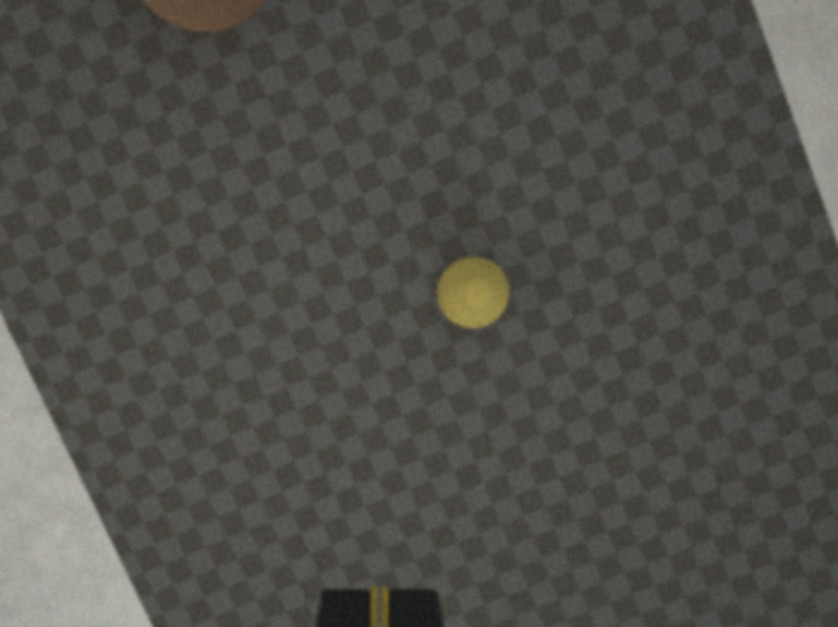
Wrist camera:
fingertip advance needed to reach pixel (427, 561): 26.6 cm
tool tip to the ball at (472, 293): 23.8 cm
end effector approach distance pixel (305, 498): 26.5 cm
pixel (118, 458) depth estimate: 39.9 cm
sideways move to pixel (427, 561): 3.3 cm to the right
